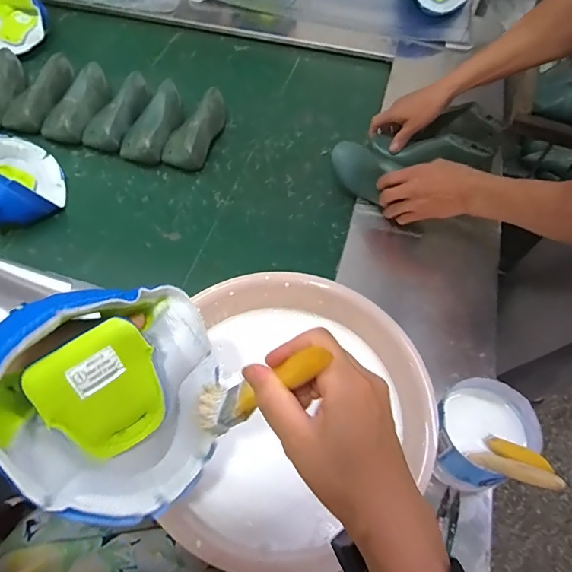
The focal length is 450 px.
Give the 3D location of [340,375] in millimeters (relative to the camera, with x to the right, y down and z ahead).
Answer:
(32, 53, 263)

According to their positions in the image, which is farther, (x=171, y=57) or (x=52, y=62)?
(x=171, y=57)

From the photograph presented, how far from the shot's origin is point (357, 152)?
0.796 meters

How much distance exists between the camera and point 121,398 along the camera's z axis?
0.311m

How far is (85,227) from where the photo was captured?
763mm

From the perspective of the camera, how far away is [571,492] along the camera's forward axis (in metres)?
1.218

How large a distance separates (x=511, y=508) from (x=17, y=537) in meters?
1.189

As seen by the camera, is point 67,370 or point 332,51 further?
point 332,51

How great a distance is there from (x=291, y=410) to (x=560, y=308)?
0.535 meters

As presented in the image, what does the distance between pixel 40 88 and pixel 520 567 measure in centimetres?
155.8

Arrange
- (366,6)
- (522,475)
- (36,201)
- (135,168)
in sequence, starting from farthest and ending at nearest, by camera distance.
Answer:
(366,6) > (135,168) > (36,201) > (522,475)

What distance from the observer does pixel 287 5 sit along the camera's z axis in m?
1.201

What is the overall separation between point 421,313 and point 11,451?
0.554 meters

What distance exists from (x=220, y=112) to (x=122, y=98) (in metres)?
0.194

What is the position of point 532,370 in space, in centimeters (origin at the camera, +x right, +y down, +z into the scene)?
(41.3, 14.3, 75.6)

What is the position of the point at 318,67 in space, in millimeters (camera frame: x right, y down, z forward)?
(76, -520, 1085)

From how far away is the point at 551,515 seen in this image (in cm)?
118.1

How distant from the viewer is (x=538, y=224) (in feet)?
1.754

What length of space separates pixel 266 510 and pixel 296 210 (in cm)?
51.3

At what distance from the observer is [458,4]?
112.5 cm

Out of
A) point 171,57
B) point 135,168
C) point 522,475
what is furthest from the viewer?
point 171,57

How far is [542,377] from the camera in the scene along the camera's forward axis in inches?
30.11

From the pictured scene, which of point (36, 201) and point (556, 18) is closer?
point (556, 18)
